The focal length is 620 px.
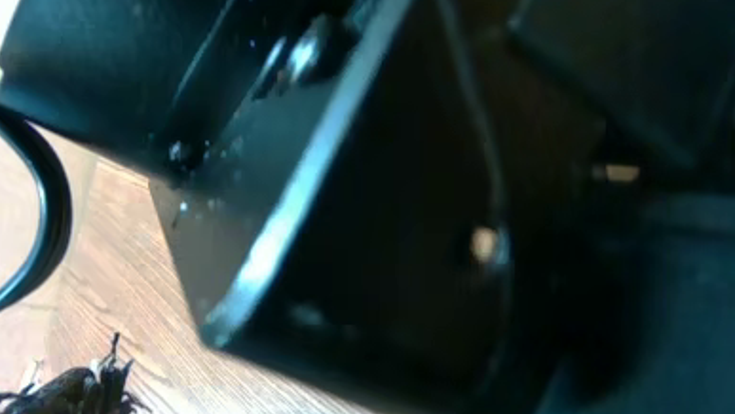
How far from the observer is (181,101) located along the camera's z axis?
58 mm

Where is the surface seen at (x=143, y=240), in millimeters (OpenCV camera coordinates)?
(-213, 31, 584)

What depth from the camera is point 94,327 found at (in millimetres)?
650

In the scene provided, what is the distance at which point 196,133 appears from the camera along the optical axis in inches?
2.39

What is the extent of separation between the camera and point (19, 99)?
0.059m

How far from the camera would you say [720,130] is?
4.2cm

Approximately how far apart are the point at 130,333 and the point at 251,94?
1.841 ft

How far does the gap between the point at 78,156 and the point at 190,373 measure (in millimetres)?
431

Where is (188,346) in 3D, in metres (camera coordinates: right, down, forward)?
(-0.134, 0.104, 0.464)

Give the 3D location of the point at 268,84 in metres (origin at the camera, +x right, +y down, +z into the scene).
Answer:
(-0.009, -0.011, 0.056)

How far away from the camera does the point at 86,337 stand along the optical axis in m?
0.662

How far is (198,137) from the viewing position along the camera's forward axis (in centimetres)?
6.1

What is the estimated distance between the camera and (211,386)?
426mm

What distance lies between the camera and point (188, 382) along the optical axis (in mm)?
452
